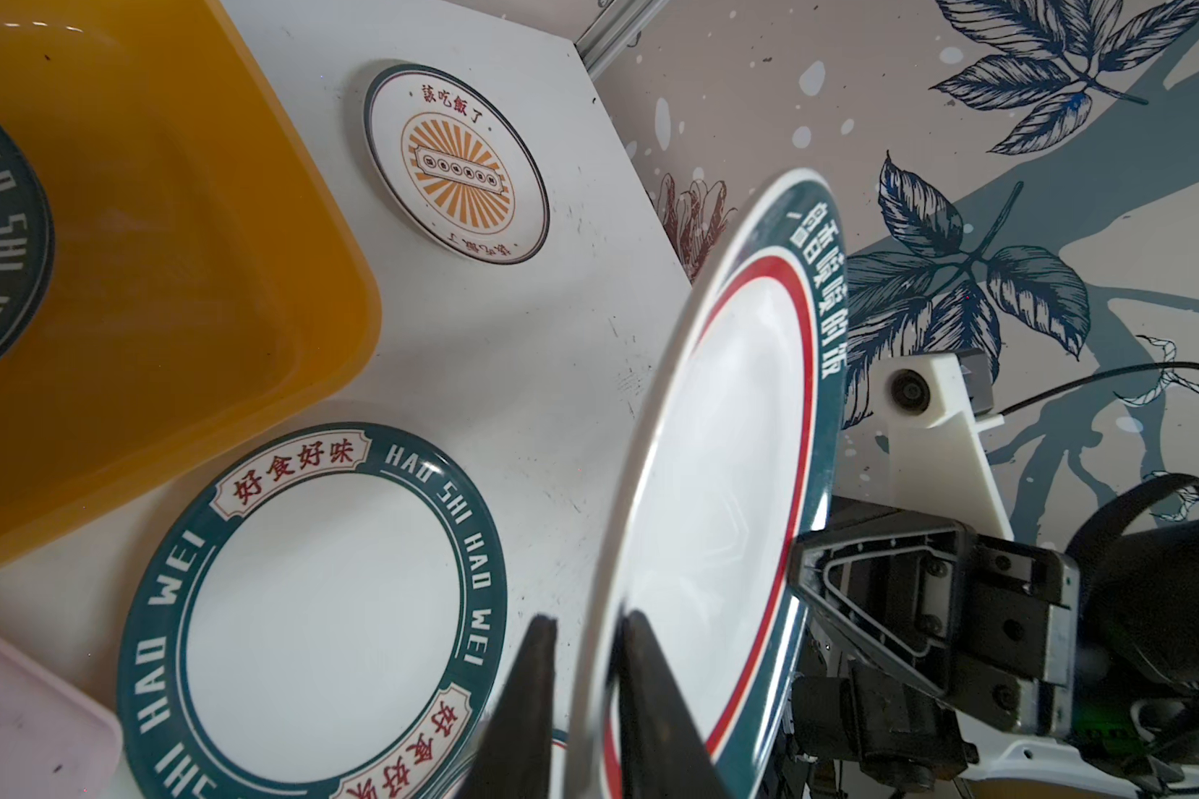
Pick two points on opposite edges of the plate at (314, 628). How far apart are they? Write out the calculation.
Real size ≈ 17.8 cm
Opposite edges: (131, 610), (505, 610)
Size in the image = 505 - 131 = 374 px
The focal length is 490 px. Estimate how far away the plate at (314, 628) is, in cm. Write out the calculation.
Depth = focal length * real size / size in the image = 490 * 17.8 / 374 = 23.3 cm
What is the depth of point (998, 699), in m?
0.184
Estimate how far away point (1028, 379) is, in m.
0.554
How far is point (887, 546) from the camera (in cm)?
20.3
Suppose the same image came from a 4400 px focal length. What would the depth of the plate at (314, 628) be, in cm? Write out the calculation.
Depth = focal length * real size / size in the image = 4400 * 17.8 / 374 = 209.4 cm
